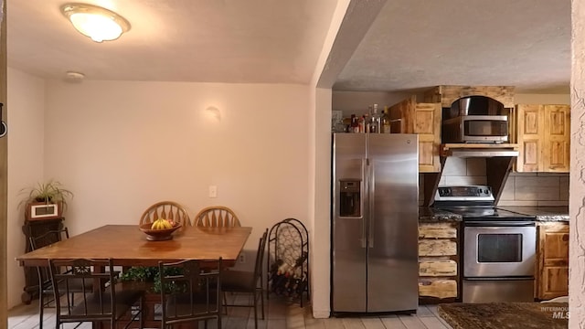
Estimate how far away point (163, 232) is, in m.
2.744
